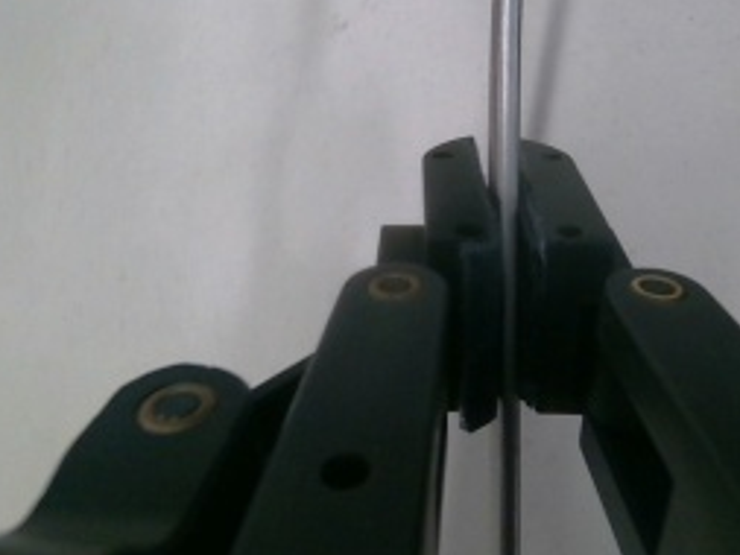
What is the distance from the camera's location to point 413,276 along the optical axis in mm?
83

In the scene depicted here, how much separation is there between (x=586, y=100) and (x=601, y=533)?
0.102 metres

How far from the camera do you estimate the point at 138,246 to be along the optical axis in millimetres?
149

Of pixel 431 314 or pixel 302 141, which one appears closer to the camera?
pixel 431 314

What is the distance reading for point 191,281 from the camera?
0.149 metres

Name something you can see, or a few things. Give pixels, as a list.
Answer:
- thin handle (504,48)

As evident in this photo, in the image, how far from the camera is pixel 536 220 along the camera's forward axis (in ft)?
0.284

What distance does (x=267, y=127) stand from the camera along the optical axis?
5.76 inches

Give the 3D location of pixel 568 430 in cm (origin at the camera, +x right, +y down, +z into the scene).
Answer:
(4.7, 3.6, 14.6)

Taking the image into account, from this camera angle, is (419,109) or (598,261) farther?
(419,109)

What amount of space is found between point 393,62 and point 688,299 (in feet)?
0.308

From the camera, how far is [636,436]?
7.5 cm

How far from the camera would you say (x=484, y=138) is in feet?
0.473

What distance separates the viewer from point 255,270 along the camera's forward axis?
148mm

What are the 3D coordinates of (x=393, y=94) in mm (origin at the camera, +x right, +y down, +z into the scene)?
(6, -42, 145)

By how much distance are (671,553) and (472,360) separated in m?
0.036

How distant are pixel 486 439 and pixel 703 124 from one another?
91 millimetres
